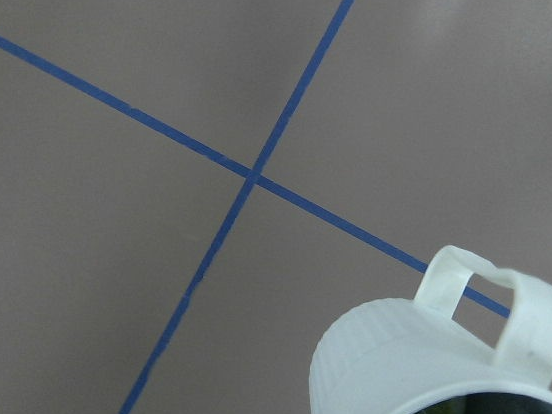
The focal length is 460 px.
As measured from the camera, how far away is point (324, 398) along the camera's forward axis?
0.17 metres

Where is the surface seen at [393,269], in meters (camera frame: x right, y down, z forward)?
(0.120, 0.064, 0.468)

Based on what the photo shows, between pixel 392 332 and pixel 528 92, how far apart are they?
1.283 feet

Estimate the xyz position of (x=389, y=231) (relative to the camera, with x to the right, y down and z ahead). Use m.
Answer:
(0.115, 0.025, 0.466)

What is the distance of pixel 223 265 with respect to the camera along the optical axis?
46.6 cm

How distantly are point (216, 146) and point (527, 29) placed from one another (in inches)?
13.00

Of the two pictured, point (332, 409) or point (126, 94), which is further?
point (126, 94)

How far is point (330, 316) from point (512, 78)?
30.1 centimetres

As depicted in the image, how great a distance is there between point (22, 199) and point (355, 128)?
0.33 metres

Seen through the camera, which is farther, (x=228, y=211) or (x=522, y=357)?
(x=228, y=211)

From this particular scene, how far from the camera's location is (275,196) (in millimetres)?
463

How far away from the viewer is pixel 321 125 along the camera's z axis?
0.46 m

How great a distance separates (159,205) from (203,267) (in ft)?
0.25

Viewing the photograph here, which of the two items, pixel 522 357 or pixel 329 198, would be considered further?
pixel 329 198

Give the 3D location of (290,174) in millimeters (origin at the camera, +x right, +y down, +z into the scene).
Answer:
(14, -32, 463)

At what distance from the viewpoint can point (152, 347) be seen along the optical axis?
1.539 ft

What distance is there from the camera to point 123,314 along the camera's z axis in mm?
467

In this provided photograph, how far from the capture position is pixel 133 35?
17.88 inches

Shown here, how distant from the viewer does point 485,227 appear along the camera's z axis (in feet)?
1.53

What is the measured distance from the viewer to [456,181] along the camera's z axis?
465 mm

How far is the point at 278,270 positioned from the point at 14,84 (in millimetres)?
311
